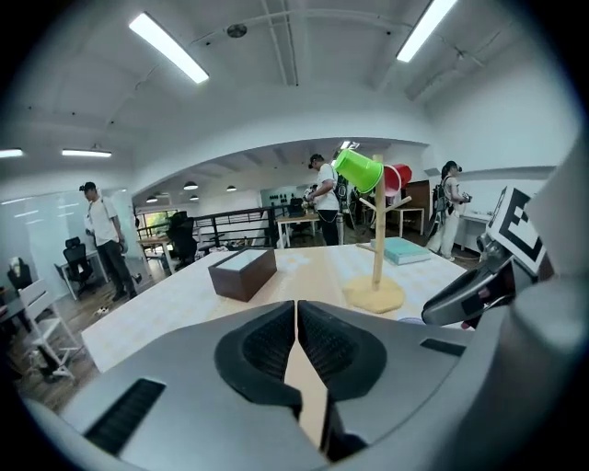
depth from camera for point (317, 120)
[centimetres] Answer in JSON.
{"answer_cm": 235.0}
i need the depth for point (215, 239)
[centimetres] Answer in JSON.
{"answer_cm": 215.9}
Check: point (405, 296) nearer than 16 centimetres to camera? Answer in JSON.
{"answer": false}
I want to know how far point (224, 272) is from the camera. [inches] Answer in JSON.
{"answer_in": 14.0}
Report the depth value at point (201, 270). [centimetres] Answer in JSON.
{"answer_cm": 57.4}
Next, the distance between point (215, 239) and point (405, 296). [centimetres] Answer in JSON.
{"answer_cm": 245.5}
